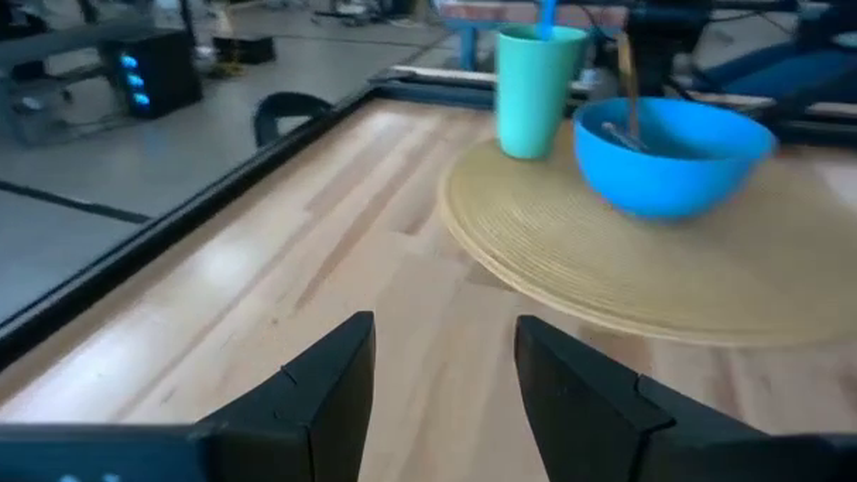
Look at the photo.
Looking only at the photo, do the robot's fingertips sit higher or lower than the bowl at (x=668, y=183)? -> Lower
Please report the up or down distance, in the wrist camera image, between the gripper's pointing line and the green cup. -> Up by 8.1cm
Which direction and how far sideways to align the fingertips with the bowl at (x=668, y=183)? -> Right by 17.4cm
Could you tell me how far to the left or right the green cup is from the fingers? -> Right by 10.8cm
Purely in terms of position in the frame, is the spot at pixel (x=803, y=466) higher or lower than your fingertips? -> Lower
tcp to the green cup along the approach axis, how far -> 36.8cm
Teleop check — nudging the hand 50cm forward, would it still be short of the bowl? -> Nope
